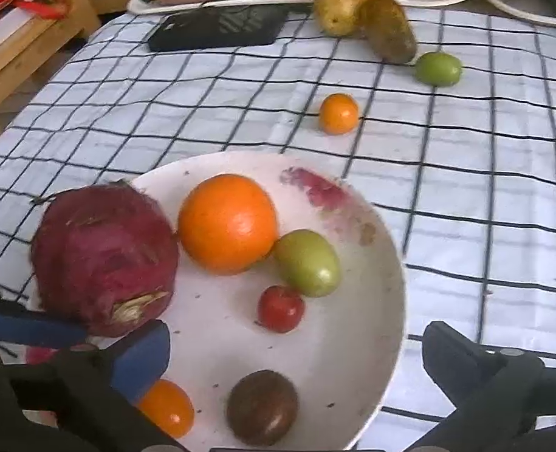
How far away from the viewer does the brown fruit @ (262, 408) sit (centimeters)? I'd estimate 17.6 centimeters.
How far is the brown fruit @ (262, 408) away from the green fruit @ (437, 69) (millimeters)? Estimated: 269 millimeters.
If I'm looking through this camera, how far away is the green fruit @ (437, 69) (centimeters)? Its depth is about 31.5 centimeters.
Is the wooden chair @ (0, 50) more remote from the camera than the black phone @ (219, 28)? yes
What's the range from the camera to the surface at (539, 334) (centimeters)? 19.3 centimeters.
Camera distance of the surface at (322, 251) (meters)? About 0.215 meters.
